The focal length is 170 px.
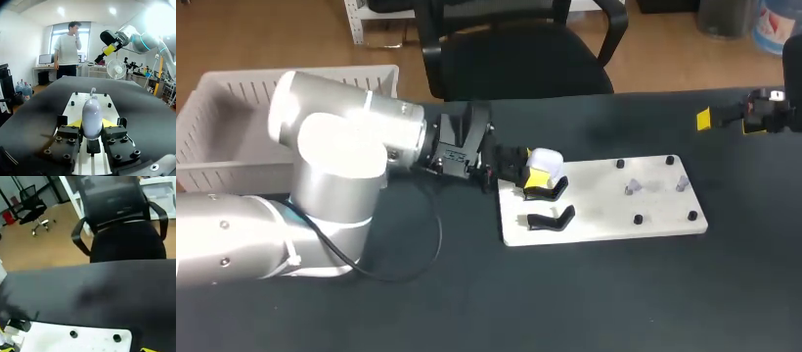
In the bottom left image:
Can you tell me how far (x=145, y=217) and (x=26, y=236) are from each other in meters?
2.53

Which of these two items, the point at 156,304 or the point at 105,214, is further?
the point at 105,214

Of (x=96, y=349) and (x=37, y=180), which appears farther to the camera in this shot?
(x=37, y=180)

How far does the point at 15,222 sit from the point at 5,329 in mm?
4635

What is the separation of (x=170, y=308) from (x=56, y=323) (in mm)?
224

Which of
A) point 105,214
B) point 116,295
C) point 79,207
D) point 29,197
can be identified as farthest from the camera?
point 29,197

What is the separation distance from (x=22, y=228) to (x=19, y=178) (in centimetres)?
127.5

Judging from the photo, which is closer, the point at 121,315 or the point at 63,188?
the point at 121,315

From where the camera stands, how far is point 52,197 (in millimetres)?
3764

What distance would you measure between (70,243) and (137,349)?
206.8 centimetres

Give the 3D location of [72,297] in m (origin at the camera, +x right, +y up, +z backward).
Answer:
(-0.034, -0.075, -0.372)

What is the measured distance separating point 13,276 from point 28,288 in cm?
12.8

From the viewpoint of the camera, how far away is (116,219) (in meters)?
1.26

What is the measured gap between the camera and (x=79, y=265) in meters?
0.46

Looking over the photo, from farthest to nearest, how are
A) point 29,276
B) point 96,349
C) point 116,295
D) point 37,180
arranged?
point 37,180, point 29,276, point 116,295, point 96,349

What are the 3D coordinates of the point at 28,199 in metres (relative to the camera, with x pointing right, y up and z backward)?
(-1.027, 1.177, -2.754)

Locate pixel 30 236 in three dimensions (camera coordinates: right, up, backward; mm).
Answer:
(-1067, 536, -3041)

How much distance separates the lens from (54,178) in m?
3.43

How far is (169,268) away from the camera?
0.34m

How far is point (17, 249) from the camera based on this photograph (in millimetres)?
2825

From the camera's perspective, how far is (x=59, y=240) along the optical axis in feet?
7.92

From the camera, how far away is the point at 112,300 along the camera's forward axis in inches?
12.84

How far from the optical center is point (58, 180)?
11.360 feet
